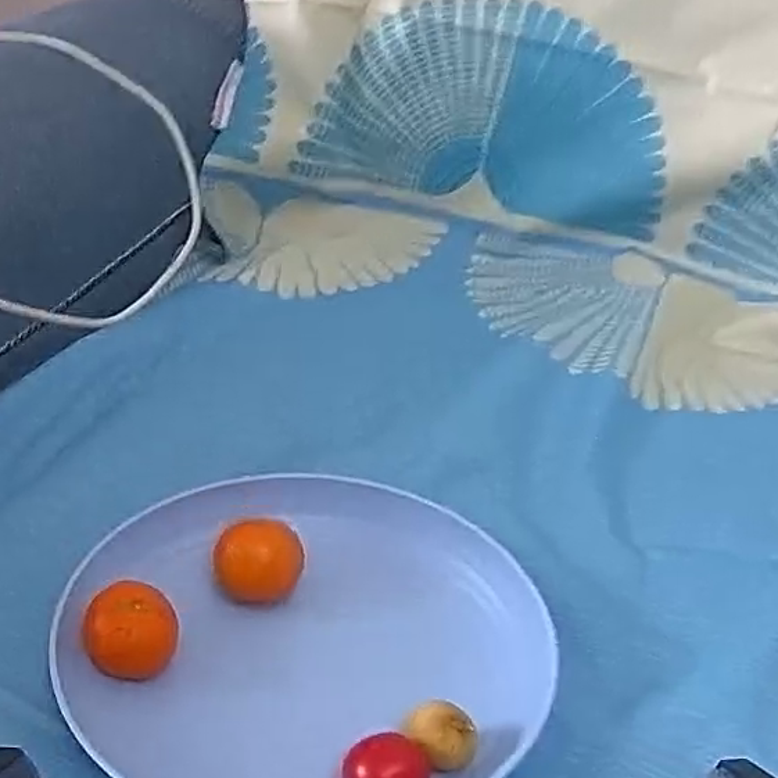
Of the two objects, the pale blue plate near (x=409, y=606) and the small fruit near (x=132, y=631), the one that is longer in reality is the pale blue plate.
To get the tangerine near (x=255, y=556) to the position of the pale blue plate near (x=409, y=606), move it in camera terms 2.5 inches to the right, 0.8 inches down and 0.4 inches forward.
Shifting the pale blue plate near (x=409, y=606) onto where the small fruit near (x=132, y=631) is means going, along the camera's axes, 4.2 inches to the left, 0.3 inches down and 1.8 inches back.
